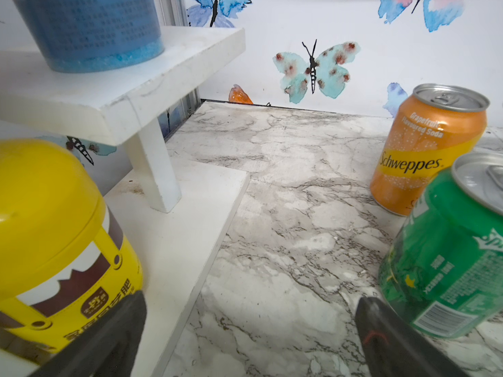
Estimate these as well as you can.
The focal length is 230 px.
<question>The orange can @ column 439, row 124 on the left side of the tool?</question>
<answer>no</answer>
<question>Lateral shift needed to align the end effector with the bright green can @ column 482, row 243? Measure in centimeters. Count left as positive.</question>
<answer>-11.2</answer>
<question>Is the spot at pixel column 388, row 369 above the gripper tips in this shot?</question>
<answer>no</answer>
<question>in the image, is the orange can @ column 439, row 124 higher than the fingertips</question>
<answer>yes</answer>
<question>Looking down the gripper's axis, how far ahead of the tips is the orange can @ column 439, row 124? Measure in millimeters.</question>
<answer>119</answer>
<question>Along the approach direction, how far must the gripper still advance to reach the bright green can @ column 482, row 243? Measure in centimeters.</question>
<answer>2.2</answer>
